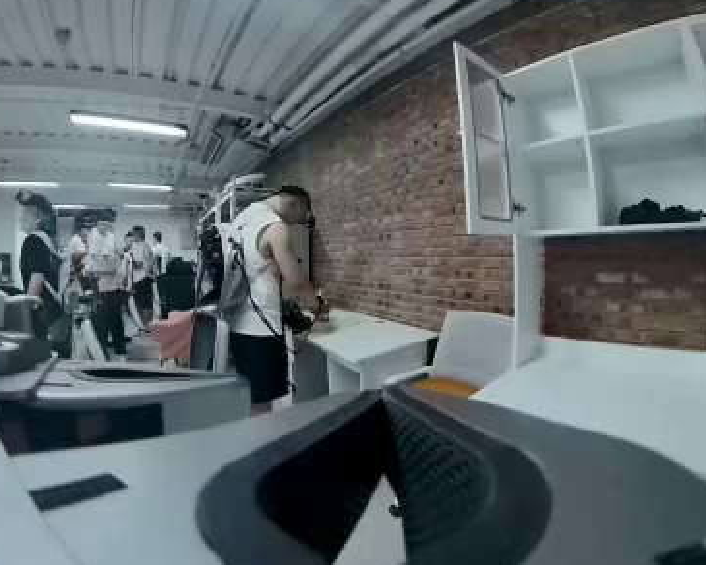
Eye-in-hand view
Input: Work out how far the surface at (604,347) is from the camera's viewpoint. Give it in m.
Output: 0.899
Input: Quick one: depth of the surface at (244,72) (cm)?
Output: 227.7
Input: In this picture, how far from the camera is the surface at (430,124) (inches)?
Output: 61.8
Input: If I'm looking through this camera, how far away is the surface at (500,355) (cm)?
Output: 127.1
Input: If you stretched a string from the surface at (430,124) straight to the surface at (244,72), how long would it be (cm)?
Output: 194.3
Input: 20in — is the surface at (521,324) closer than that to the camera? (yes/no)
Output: No
